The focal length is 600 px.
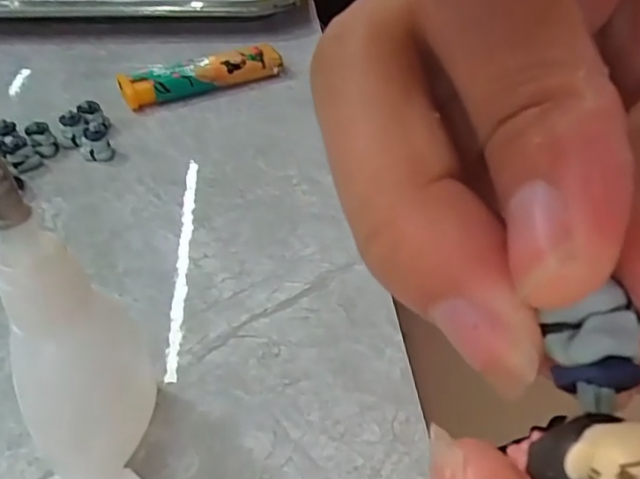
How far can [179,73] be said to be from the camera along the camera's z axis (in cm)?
27.8

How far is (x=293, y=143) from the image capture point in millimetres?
257

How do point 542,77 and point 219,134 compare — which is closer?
point 542,77

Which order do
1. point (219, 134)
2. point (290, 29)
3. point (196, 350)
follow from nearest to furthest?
point (196, 350) → point (219, 134) → point (290, 29)

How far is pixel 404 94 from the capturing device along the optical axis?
0.08 m

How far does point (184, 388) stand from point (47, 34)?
252 millimetres

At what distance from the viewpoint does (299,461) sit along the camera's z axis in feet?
0.49

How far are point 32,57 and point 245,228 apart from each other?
18.1 centimetres

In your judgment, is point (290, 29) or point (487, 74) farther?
point (290, 29)

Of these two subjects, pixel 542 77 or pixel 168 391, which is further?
pixel 168 391

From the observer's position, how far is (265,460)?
0.494 ft

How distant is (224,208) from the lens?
223 mm

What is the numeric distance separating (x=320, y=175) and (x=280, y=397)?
0.10m

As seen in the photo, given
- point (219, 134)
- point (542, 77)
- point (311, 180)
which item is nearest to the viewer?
point (542, 77)

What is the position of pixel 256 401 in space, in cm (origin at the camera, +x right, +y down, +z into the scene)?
(-1.7, 4.4, 16.3)

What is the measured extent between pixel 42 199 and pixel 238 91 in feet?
0.35

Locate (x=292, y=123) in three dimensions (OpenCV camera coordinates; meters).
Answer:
(-0.013, -0.052, 0.269)

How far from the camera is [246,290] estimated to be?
194mm

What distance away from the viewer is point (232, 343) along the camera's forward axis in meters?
0.18

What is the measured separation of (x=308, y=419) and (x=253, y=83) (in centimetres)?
18.5

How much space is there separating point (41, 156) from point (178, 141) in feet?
0.18

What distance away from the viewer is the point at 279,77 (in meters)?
0.30

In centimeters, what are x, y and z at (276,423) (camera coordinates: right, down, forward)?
(-1.2, 4.9, 15.8)
